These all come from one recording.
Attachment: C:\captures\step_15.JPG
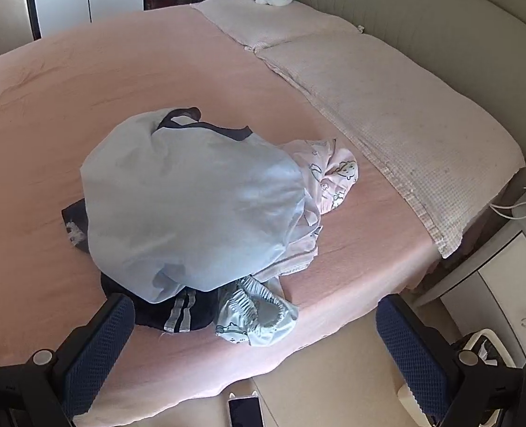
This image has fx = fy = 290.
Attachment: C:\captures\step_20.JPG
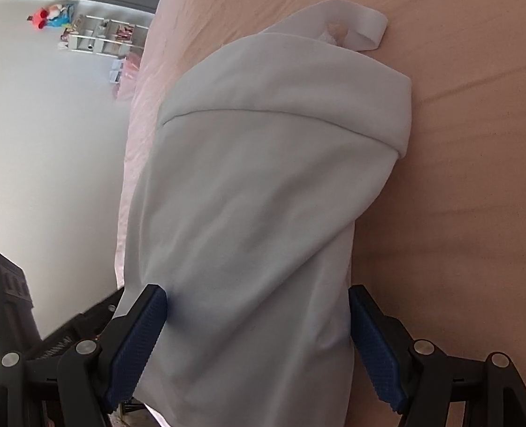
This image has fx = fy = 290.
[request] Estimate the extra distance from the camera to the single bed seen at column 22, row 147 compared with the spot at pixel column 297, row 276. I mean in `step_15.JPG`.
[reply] By about 8.7 cm.
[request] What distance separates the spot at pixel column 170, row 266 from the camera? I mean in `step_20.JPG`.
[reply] About 11.7 cm.
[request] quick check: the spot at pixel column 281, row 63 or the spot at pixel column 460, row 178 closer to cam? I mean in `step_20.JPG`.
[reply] That's the spot at pixel column 460, row 178.
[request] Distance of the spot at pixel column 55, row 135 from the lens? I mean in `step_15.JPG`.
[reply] The spot at pixel column 55, row 135 sits about 44.3 cm away.
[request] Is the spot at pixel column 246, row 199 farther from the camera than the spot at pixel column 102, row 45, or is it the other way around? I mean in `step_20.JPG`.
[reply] It's the spot at pixel column 102, row 45.
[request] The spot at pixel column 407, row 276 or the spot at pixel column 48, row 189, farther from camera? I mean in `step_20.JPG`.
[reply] The spot at pixel column 48, row 189 is the more distant one.
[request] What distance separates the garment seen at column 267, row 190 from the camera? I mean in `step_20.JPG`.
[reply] 10.0 cm or so.
